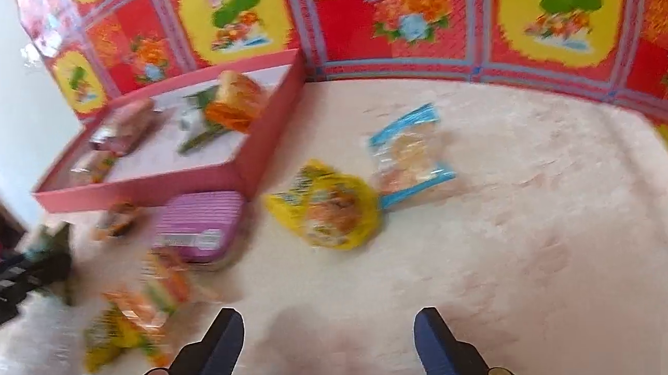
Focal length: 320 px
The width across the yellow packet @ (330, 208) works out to 2 in.
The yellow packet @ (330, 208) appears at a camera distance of 6 in.
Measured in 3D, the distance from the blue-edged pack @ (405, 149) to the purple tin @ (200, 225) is 5 in.
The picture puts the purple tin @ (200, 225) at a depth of 6 in.
